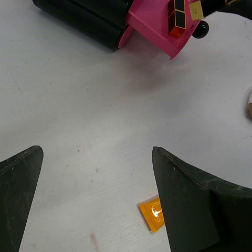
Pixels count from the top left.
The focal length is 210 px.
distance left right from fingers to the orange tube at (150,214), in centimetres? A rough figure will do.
right by 8 centimetres

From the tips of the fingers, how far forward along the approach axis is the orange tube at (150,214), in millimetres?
~18 millimetres

